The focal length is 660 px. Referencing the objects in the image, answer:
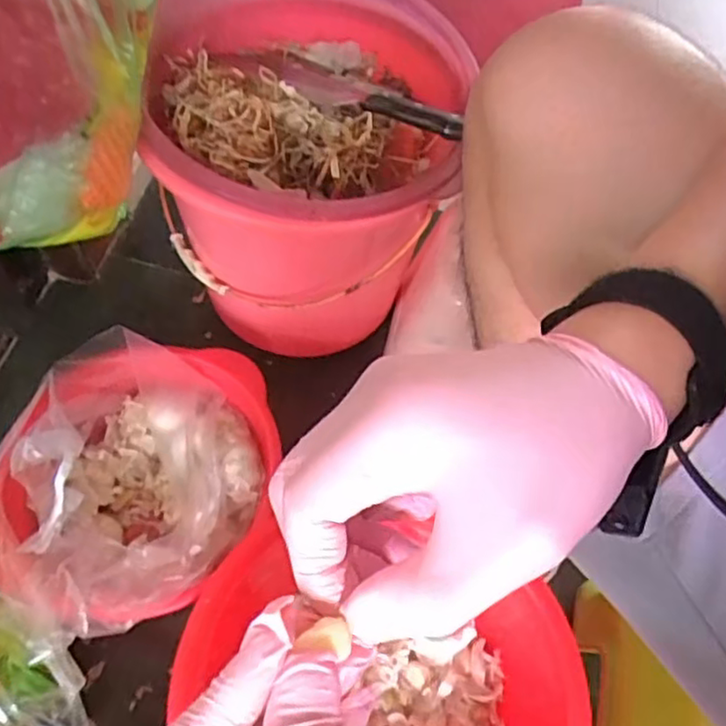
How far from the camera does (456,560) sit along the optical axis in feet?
0.616

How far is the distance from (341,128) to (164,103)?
184 millimetres

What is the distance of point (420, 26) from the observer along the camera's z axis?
0.693m

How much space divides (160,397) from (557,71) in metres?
0.526

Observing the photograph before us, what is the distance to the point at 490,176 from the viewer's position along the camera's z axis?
39.4cm

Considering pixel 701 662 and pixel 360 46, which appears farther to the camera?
pixel 360 46

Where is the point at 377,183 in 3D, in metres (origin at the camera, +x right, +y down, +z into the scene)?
(0.014, -0.176, 0.635)

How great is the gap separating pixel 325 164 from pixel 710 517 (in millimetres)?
408

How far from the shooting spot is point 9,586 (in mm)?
552

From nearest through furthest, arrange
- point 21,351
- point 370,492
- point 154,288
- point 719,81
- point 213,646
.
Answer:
point 370,492 → point 719,81 → point 213,646 → point 21,351 → point 154,288

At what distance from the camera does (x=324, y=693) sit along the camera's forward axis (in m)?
0.187

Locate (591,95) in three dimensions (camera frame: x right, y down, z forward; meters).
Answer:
(0.125, -0.147, 0.355)

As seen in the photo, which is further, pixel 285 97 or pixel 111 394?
pixel 111 394

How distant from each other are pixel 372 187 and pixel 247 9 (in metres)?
0.279

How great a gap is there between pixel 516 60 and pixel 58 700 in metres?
0.586

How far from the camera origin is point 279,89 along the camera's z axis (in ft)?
1.917

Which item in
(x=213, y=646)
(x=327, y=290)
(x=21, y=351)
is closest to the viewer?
(x=213, y=646)

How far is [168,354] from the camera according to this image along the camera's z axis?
691 millimetres

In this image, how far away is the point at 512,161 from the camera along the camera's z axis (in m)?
0.372

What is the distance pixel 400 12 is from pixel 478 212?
1.258ft

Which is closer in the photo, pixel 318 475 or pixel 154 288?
pixel 318 475

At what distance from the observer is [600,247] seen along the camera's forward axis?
36.7 centimetres

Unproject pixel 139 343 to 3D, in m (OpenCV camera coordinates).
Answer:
(-0.228, -0.020, 0.667)
